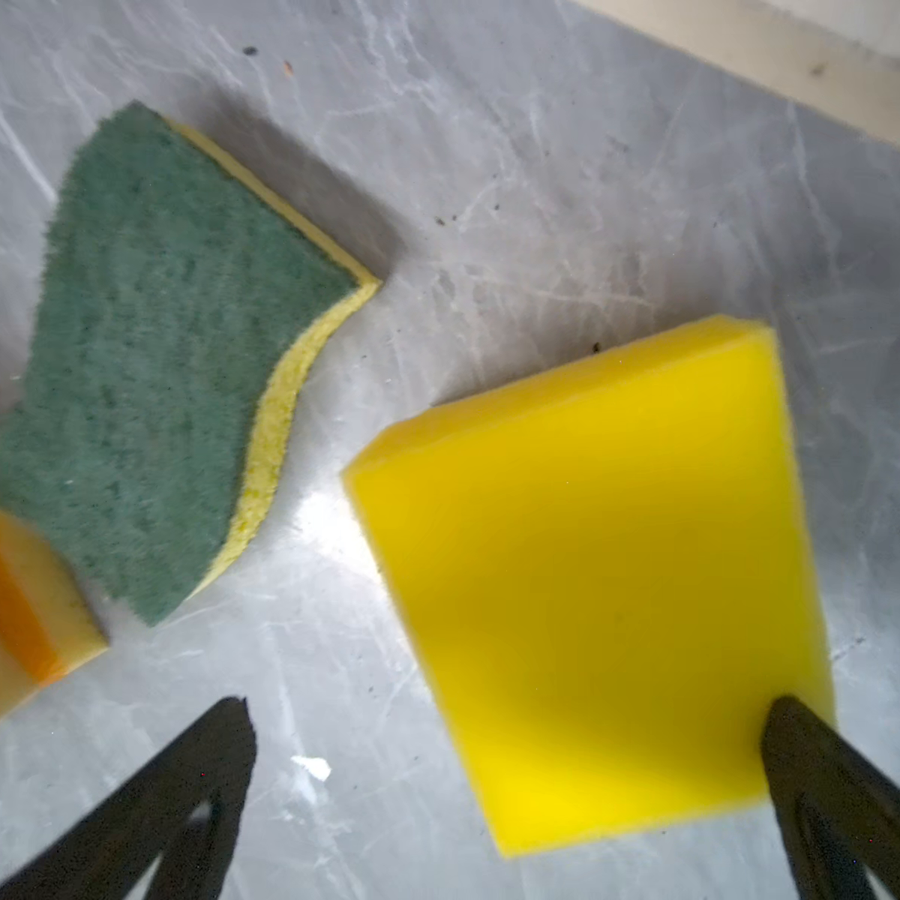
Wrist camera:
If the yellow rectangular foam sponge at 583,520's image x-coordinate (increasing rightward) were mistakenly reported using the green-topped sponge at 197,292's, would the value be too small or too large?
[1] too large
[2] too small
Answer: 2
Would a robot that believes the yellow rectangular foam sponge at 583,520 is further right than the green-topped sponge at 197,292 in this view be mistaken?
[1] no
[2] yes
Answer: 1
